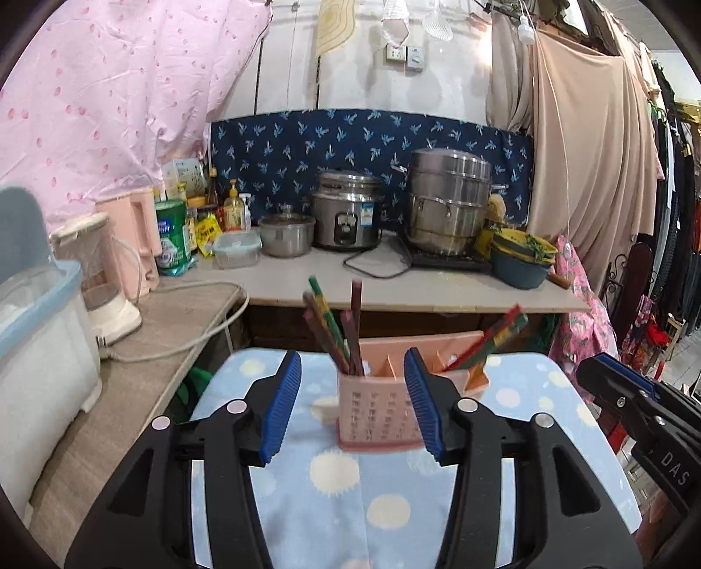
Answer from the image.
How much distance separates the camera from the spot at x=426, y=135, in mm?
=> 954 mm from the camera.
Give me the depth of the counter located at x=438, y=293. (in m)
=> Looks like 0.666 m.
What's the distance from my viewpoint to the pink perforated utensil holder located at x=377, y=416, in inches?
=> The camera is 10.8 in from the pink perforated utensil holder located at x=377, y=416.
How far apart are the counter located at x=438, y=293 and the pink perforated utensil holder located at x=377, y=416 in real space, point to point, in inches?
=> Roughly 17.8 in in a straight line.
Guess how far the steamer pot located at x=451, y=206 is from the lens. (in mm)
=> Roughly 719 mm from the viewpoint.
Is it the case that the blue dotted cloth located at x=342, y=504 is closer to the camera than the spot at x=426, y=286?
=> Yes.
